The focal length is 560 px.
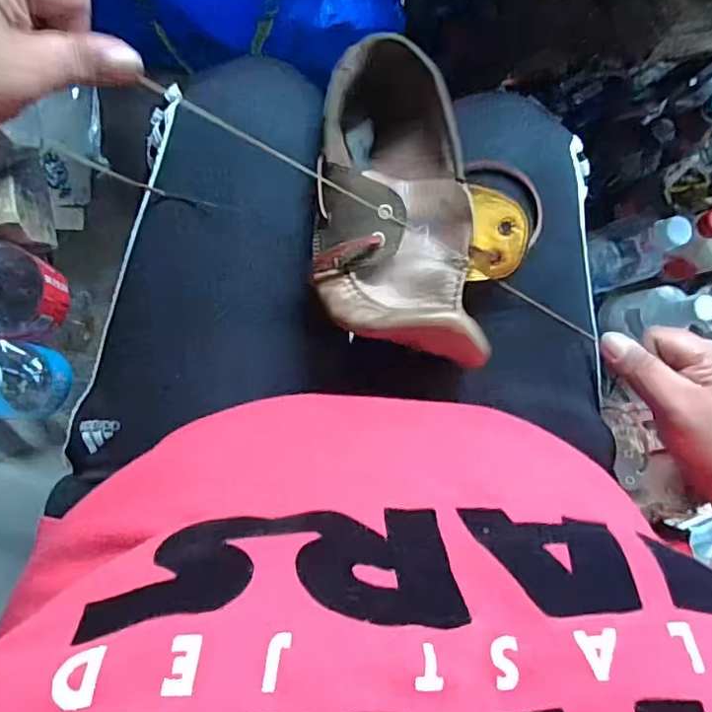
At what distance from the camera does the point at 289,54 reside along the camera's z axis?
0.603m

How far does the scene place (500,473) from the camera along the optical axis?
24.2cm

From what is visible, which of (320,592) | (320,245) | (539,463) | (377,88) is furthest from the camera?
(377,88)

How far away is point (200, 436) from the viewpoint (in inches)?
11.07

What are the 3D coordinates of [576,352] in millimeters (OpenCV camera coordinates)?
(139, -2, 358)

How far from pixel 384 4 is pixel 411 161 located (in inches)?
16.58

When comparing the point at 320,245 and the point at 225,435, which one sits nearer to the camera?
the point at 225,435

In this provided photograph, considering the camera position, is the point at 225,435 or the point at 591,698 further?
the point at 225,435

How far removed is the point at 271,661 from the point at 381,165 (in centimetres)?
34.3

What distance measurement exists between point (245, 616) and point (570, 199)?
0.340m

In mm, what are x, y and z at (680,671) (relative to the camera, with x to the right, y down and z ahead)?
(87, 85, 152)

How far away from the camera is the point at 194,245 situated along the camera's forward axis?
0.335m

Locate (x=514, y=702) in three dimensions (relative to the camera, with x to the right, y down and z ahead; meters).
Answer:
(0.042, 0.092, 0.149)

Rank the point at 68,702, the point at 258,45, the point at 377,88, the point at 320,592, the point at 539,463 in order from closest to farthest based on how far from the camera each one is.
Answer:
the point at 68,702
the point at 320,592
the point at 539,463
the point at 377,88
the point at 258,45

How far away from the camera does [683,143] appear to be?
0.793 m

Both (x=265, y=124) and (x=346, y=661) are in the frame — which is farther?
(x=265, y=124)

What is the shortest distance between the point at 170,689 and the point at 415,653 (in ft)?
0.209

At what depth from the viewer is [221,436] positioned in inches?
10.90

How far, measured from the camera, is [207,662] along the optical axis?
0.139m

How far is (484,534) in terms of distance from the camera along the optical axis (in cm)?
19.7

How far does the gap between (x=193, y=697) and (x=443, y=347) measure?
202mm

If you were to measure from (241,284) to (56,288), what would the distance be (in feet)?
1.119

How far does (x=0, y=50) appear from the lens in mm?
235
